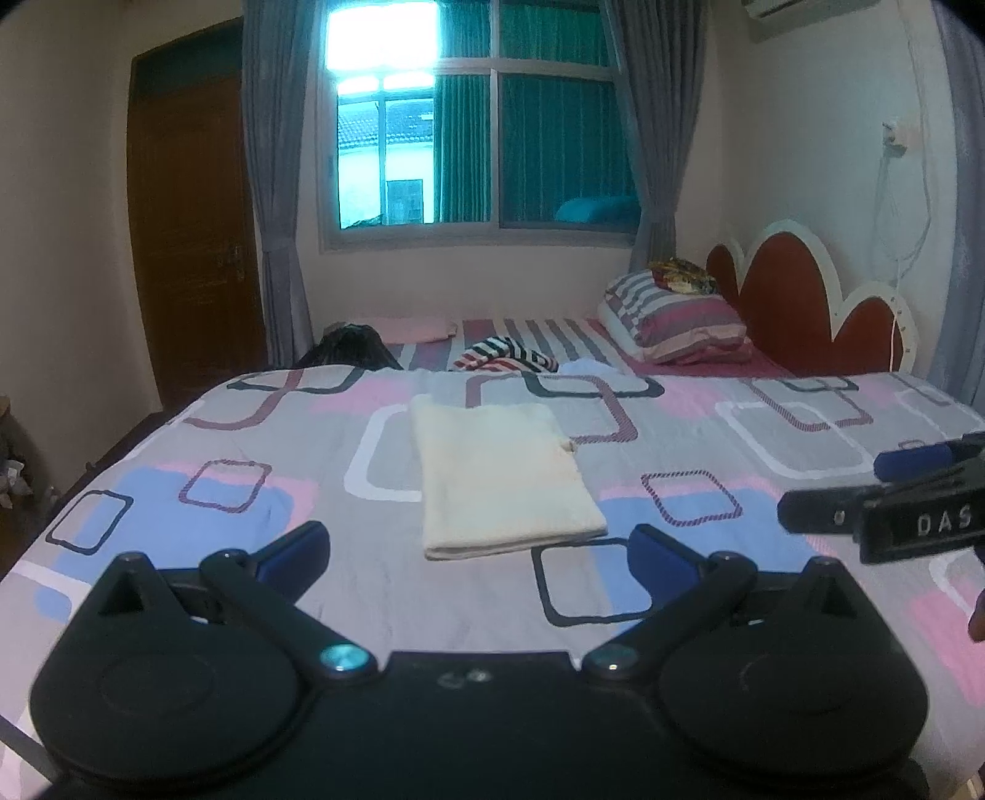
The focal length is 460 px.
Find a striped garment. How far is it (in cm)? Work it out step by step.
Location: (503, 357)
Edges: (463, 352), (547, 356)
Apparent size = sqrt((547 - 463)**2 + (356 - 352)**2) = 84 px
Physical size ~ 24.6 cm
Distance from the camera = focal length * physical size / apparent size = 460 * 24.6 / 84 = 134.7 cm
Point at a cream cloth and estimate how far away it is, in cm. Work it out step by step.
Location: (499, 474)
Edges: (421, 478), (577, 464)
Apparent size = sqrt((577 - 421)**2 + (478 - 464)**2) = 157 px
Physical size ~ 17.2 cm
Distance from the camera = focal length * physical size / apparent size = 460 * 17.2 / 157 = 50.4 cm
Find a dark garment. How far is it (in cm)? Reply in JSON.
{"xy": [350, 348], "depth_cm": 115.3}
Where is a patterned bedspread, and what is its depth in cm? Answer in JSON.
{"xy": [769, 443], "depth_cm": 59.4}
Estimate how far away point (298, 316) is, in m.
2.032
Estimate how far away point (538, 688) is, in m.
0.053
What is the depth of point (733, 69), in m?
1.546
